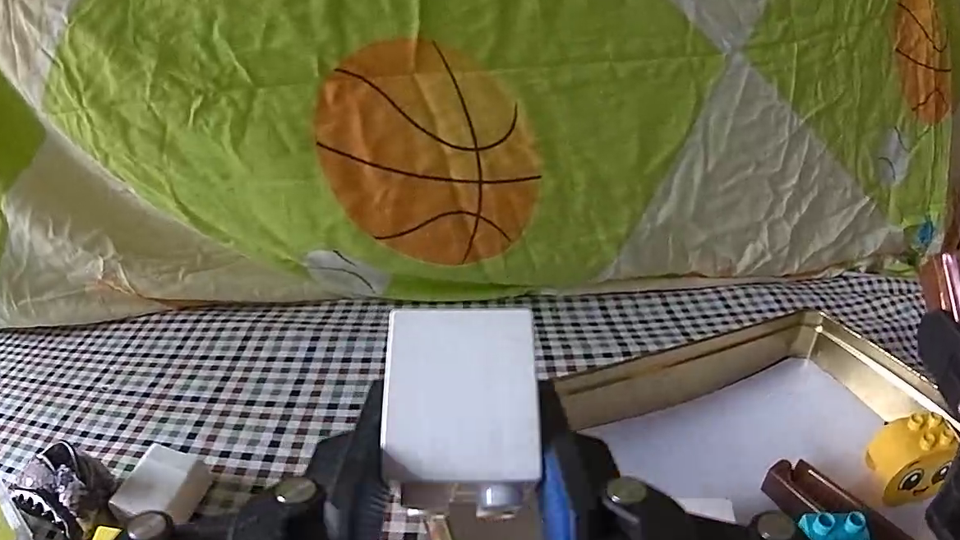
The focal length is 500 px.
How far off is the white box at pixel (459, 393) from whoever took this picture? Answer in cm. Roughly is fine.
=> 10 centimeters
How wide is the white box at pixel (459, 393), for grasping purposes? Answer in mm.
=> 31 millimeters
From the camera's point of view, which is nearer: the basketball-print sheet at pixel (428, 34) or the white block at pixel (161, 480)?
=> the white block
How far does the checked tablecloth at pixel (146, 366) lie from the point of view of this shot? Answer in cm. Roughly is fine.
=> 33 centimeters
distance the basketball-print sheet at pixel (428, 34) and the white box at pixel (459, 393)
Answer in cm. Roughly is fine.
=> 27 centimeters
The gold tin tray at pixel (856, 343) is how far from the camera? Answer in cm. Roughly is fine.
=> 26 centimeters
